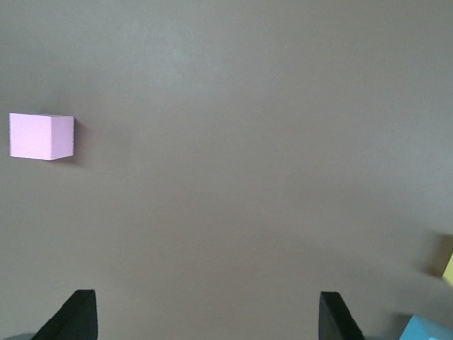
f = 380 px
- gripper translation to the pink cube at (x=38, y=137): Left: 25.3 centimeters; up: 7.6 centimeters; forward: 35.5 centimeters.
